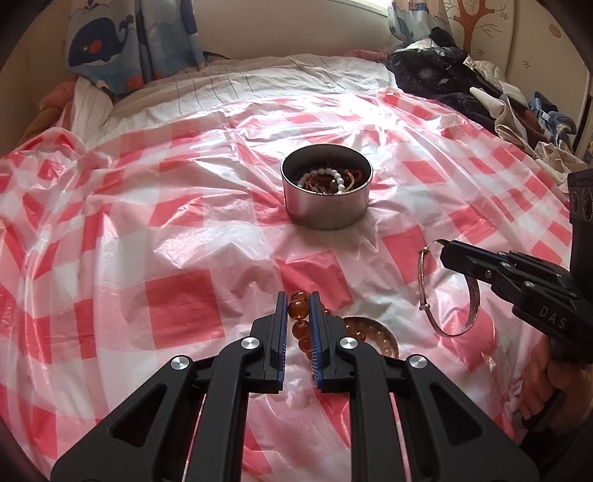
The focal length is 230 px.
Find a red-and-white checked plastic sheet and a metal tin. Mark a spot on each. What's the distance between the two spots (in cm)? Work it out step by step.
Red-and-white checked plastic sheet: at (145, 248), depth ≈ 17.1 cm
Metal tin: at (314, 210), depth ≈ 21.9 cm
Offset across the image ≈ 15.5 cm
Depth offset = 21.9 - 17.1 = 4.8 cm
Straight-line distance = √(offset across the image² + depth offset²) = √(15.5² + 4.8²) = 16.2 cm
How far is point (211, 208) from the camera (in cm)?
22.5
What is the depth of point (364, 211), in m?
0.241
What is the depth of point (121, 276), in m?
0.153
